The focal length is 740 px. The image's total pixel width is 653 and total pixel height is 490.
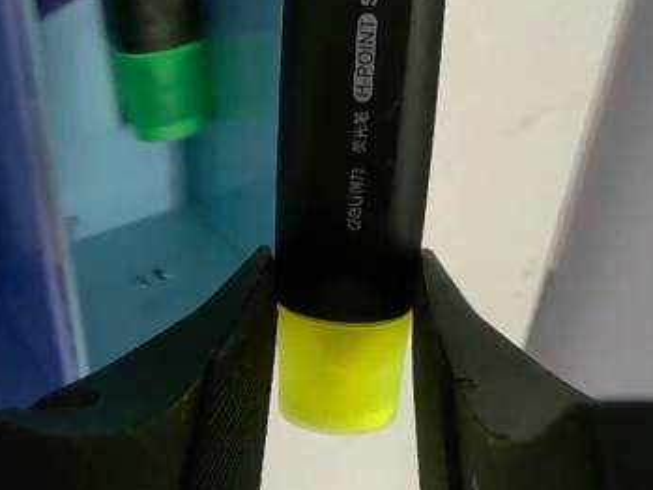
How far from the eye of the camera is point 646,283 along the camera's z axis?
1.582ft

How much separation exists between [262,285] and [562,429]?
9.5cm

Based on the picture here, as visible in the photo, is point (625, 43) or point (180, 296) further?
point (625, 43)

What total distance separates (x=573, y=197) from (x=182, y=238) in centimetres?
31.1

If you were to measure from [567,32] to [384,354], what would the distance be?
0.306 meters

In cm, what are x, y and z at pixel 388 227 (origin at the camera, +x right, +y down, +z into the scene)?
(1.1, -0.3, 12.7)

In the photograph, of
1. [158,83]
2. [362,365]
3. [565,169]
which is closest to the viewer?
[362,365]

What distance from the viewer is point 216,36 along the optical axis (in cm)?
23.2

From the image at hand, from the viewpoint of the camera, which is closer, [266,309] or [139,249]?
[266,309]

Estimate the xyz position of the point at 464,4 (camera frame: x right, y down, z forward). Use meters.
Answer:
(0.064, -0.110, 0.325)

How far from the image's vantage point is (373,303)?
0.134m

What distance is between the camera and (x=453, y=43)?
1.099ft

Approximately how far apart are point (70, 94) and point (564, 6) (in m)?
0.259

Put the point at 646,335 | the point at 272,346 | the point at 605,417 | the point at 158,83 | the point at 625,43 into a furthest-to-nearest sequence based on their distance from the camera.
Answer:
the point at 646,335, the point at 625,43, the point at 158,83, the point at 272,346, the point at 605,417

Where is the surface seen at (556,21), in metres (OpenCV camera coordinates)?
(0.122, -0.119, 0.374)

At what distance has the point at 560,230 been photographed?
49.9 centimetres

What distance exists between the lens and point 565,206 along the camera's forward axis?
1.600 ft

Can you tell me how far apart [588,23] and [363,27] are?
1.078ft

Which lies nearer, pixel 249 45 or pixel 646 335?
pixel 249 45

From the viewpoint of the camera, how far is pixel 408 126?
118 millimetres

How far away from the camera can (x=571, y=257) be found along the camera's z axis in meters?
0.523

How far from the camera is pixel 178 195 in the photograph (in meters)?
0.282

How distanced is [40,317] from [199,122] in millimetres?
83
